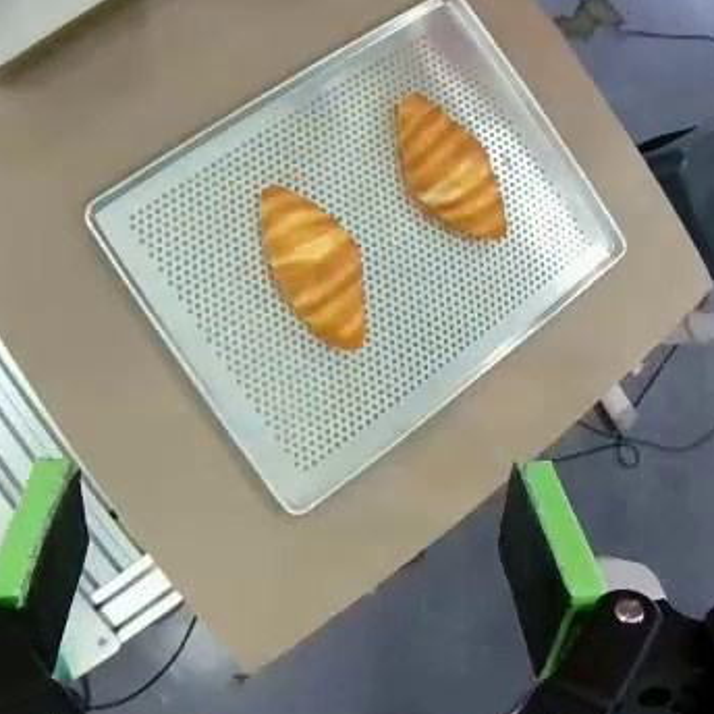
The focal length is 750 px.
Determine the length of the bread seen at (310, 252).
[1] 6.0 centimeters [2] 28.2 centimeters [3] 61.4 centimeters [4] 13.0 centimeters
4
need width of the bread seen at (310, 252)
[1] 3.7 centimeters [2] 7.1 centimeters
2
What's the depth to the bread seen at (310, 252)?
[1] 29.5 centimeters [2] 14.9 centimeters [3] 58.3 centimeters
3
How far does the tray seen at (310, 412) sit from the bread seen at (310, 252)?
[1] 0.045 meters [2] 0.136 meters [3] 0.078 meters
2
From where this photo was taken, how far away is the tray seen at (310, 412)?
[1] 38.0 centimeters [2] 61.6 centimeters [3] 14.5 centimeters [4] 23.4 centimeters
2
